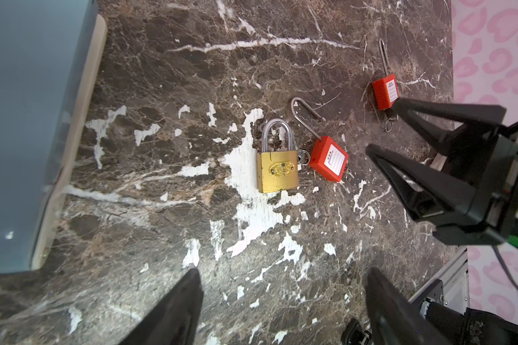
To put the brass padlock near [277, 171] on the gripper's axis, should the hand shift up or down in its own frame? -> In the tool frame, pointing straight at the brass padlock near [277, 171] requires the gripper to move down.
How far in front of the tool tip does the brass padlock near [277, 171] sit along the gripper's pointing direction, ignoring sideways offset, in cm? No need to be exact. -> Along where the gripper points, the separation between its tips and the brass padlock near [277, 171] is 14 centimetres.
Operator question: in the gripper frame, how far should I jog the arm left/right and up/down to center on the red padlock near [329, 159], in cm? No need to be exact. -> In the gripper frame, pointing the fingers straight at the red padlock near [329, 159] calls for a shift of 6 centimetres to the right and 4 centimetres down.
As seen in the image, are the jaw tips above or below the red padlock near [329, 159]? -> In the image, the jaw tips are below the red padlock near [329, 159].
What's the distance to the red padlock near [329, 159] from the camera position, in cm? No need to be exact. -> The distance from the camera to the red padlock near [329, 159] is 28 centimetres.
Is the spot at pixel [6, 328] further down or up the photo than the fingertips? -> In the photo, the spot at pixel [6, 328] appears further down.
